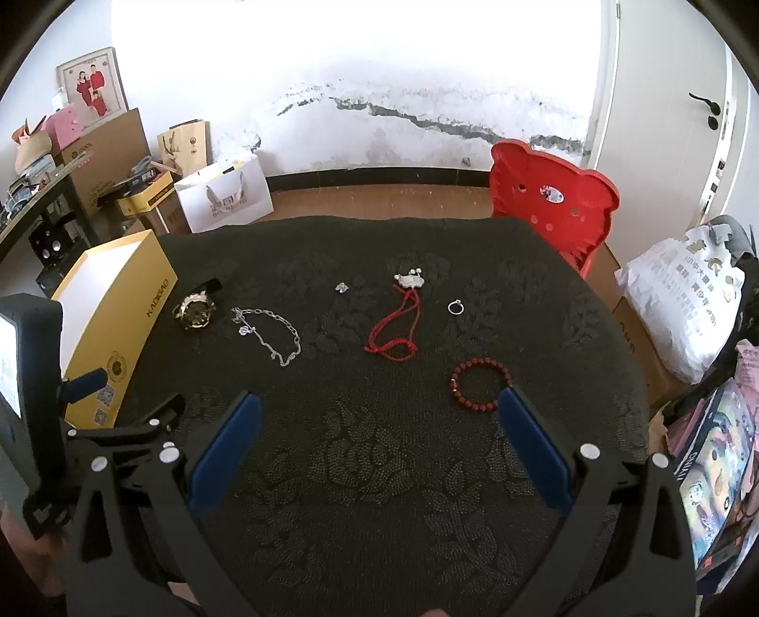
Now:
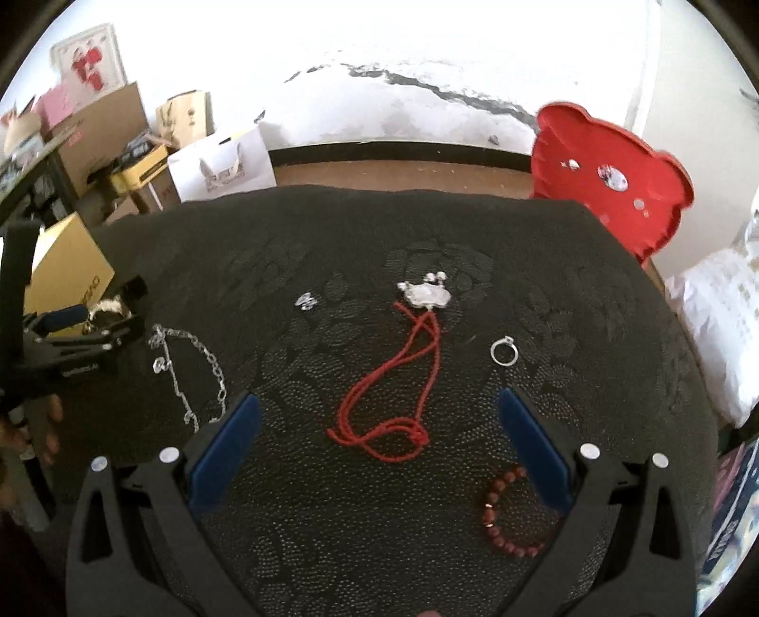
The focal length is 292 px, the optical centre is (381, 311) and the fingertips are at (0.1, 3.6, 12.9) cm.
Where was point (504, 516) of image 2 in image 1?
[463, 388]
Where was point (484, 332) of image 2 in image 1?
[444, 299]
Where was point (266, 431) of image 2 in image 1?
[329, 355]
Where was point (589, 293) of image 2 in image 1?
[514, 276]
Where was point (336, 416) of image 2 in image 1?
[367, 341]
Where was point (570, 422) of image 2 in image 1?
[497, 344]
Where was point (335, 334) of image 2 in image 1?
[361, 304]
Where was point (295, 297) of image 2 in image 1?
[334, 286]
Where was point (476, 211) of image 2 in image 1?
[441, 231]
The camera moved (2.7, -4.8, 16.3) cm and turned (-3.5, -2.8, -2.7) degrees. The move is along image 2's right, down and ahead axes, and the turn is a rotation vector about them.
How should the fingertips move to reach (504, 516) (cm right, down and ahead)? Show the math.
Same point in image 1: (463, 388)
Lens distortion: too large to triangulate
Depth ≈ 12.2 cm
Right of the camera ≈ 6.9 cm
Down from the camera ≈ 11.4 cm
From the fingertips = (right, down, depth) − fingertips = (6.9, 11.4, 12.2) − (0.1, 3.6, 12.9) = (6.8, 7.8, -0.7) cm
Between the fingers? no
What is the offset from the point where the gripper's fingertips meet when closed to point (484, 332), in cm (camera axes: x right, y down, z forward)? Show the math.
Same point in image 1: (444, 299)
Lens distortion: small
Corrected for the turn = (444, 299) rotated by (3.5, 2.8, 2.7) degrees = (460, 284)
Parallax in y = 284 − 332 = -48 px
Pixels from centre = 284 − 311 = -27 px
Depth = (focal length × move down − pixels from centre × move ahead) / parallax = (292 × (-4.8) − (-27) × 16.3) / (-48) = (-1401.6 − (-440.1)) / (-48) = -961.5 / (-48) = 20.0 cm
Right of the camera ≈ 7.4 cm
Down from the camera ≈ 1.5 cm
From the fingertips = (right, down, depth) − fingertips = (7.4, 1.5, 20.0) − (0.1, 3.6, 12.9) = (7.3, -2.1, 7.1) cm
Between the fingers? no
